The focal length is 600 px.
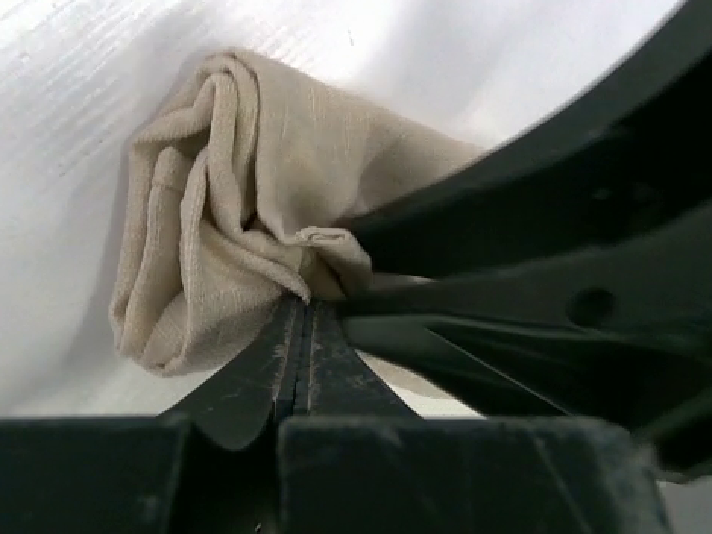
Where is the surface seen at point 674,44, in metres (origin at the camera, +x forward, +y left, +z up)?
(0.111, -0.060, 0.042)

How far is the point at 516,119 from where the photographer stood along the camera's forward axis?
250mm

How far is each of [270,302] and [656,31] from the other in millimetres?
102

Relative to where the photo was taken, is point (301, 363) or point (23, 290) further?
point (23, 290)

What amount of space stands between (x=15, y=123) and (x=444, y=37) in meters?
0.146

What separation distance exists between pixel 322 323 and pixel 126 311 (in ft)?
0.172

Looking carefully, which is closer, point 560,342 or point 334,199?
point 560,342

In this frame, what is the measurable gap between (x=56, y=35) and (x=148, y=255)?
0.180 feet

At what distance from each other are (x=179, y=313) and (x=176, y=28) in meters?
0.073

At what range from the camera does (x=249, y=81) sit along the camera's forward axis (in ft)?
0.481

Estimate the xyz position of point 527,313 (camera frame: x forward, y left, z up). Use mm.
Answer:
(119, -34, -9)

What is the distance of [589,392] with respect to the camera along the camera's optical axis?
0.135 m

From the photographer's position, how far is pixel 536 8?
24.3 cm

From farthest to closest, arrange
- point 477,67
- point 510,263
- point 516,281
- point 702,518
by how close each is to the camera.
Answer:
point 702,518 > point 477,67 > point 510,263 > point 516,281

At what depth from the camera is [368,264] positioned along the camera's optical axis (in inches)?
6.32

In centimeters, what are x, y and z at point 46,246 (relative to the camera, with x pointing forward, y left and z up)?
(14.1, 7.5, 0.5)

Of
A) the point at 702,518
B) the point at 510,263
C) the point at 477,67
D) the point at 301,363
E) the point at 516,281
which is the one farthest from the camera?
the point at 702,518

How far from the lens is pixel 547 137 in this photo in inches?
5.18

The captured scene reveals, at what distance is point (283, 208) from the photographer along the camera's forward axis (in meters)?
0.151

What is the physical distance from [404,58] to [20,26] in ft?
0.394

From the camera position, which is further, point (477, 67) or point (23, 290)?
point (477, 67)

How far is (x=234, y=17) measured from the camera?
15.9 centimetres

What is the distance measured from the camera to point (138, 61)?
145 mm
